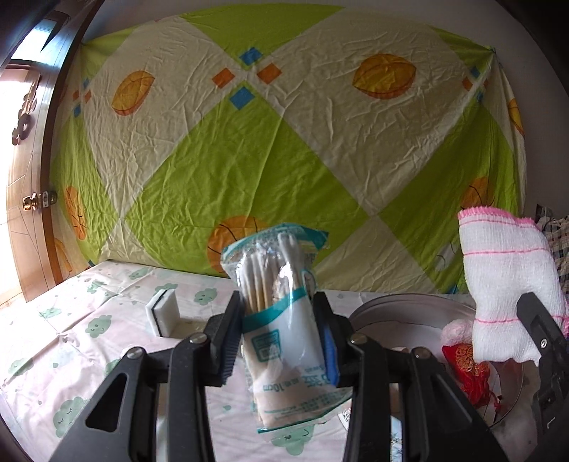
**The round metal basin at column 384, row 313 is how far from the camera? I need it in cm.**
approximately 30.6 cm

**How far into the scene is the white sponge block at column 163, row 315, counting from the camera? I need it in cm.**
approximately 26.3 cm

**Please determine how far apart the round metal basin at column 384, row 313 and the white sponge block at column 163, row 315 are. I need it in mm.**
approximately 335 mm

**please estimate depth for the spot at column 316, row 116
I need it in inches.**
approximately 13.1 in

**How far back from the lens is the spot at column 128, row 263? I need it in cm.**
approximately 49.9 cm

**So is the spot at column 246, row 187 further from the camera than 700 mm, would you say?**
nope

